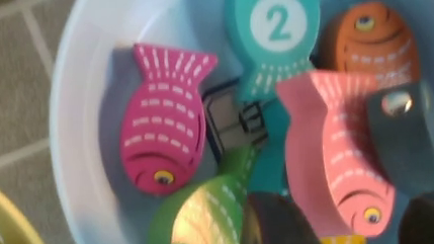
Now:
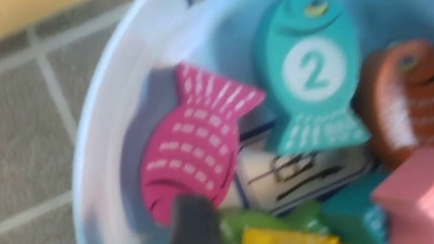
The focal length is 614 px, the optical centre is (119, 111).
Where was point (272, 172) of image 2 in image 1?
[240, 124]
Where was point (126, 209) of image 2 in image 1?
[102, 150]
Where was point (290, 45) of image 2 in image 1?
out of view
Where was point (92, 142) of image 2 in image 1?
[69, 81]
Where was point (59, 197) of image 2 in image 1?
[40, 141]
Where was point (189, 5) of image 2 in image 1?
out of view
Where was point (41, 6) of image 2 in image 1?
out of view
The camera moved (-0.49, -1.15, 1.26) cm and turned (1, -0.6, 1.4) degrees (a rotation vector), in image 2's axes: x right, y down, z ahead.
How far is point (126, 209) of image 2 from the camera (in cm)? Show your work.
Same point in image 1: (102, 150)
Lens distortion: small
Without the rotation = (102, 150) rotated by (-1, 0.6, -1.4) degrees = (110, 161)
Shift in y = 161 - 209 = -48 px
Pixels from centre = 161 - 111 = 50 px
Depth = (focal length · move down - pixels from centre · move ahead) / shift = (614 · (-1.15) - 50 · 1.26) / (-48) = (-706.1 - 63) / (-48) = -769.1 / (-48) = 16.0 cm
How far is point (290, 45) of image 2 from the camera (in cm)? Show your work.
Same point in image 1: out of view, so can't triangulate
Estimated depth ≈ 15.6 cm
